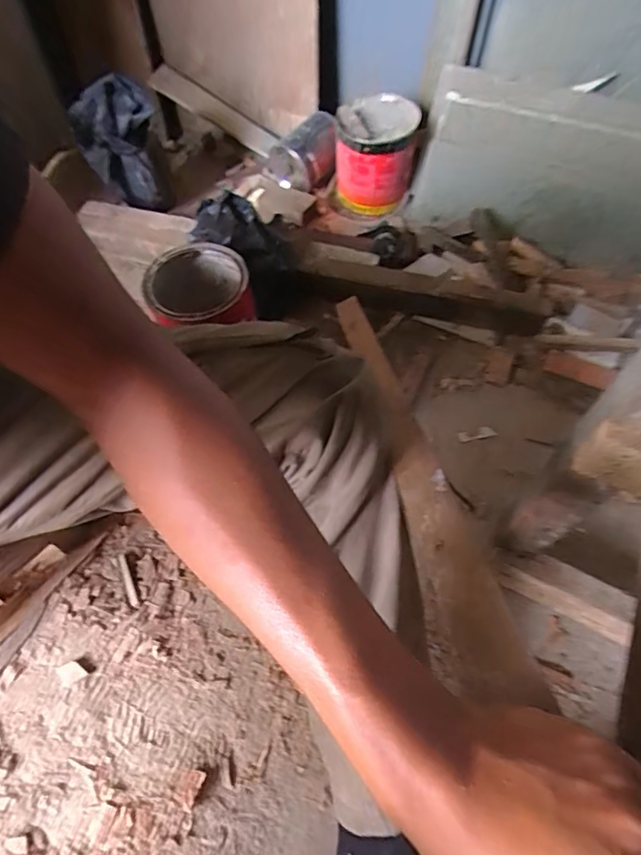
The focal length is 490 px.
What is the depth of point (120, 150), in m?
0.845
